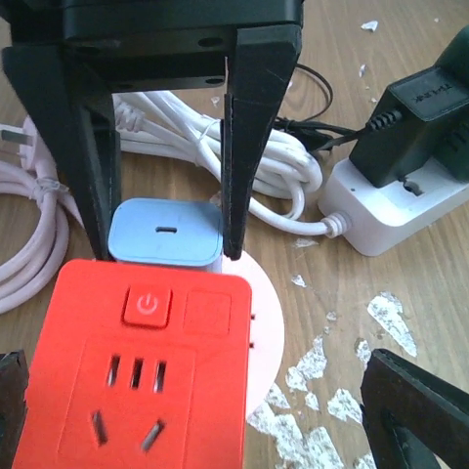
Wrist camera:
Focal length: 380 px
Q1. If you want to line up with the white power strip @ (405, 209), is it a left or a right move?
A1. Right.

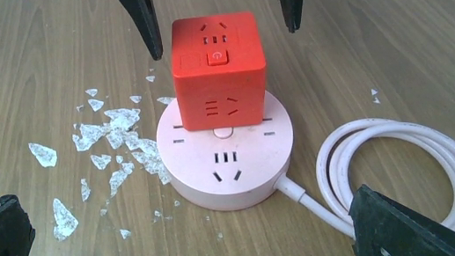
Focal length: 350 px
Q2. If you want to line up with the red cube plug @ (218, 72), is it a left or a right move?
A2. Right.

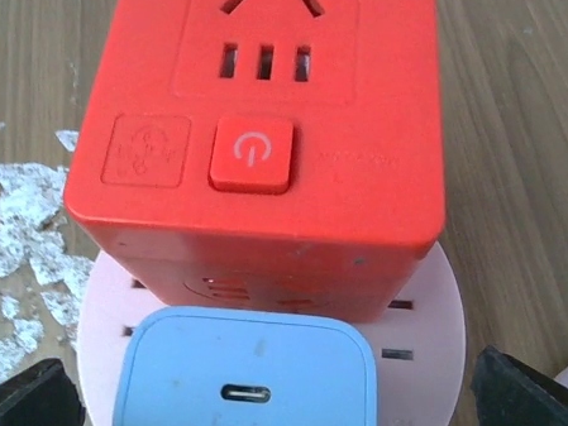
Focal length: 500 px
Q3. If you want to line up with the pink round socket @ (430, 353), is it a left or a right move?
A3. Right.

